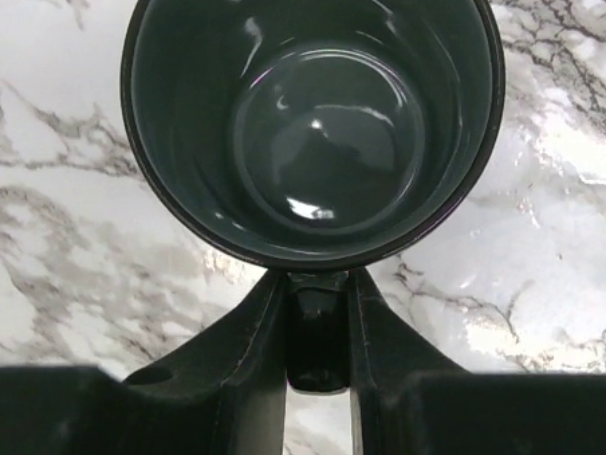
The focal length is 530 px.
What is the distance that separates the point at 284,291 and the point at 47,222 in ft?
0.52

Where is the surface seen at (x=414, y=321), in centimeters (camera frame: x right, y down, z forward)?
(4.8, 4.0, 22.4)

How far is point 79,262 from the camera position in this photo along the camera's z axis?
24.1 cm

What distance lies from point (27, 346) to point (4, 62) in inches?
5.01

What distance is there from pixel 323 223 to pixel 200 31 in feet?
0.20

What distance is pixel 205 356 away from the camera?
87 mm

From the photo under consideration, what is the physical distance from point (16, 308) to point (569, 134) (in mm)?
253

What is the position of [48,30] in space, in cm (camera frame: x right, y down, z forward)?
(-10.6, -8.2, 22.4)

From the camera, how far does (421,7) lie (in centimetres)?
13.1

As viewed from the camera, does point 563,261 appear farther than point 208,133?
Yes

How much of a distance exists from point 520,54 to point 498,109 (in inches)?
3.75

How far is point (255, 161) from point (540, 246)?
0.419 ft

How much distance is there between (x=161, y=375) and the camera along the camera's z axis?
0.08 meters

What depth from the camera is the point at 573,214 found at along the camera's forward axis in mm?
206

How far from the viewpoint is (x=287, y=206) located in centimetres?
15.7

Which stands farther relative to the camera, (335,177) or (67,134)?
(67,134)

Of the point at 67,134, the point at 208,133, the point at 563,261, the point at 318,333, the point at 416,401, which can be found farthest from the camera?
the point at 67,134

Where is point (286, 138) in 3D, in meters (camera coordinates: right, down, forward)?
(-0.005, -0.026, 0.156)

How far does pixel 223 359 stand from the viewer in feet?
0.28

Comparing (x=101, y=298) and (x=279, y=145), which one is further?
(x=101, y=298)

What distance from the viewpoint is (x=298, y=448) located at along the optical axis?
24.3 centimetres

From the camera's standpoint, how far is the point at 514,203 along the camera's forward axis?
0.686 feet

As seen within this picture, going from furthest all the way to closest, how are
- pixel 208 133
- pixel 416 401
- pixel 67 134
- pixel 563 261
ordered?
pixel 67 134, pixel 563 261, pixel 208 133, pixel 416 401
